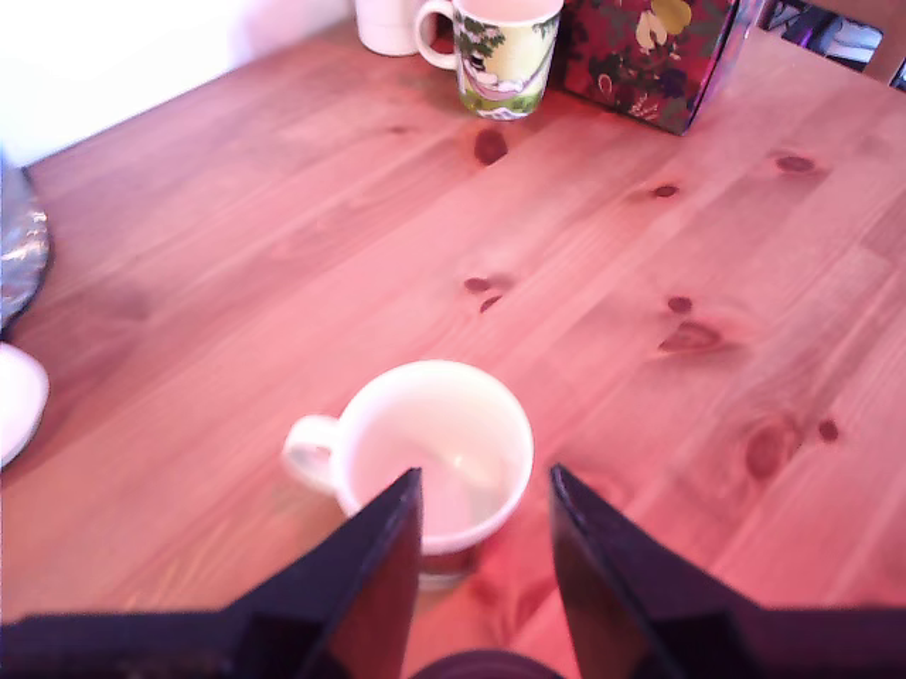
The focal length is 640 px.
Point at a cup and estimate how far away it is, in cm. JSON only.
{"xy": [504, 38], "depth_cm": 44.5}
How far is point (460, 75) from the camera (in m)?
0.494
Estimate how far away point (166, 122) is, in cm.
49.7
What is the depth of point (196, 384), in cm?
36.3
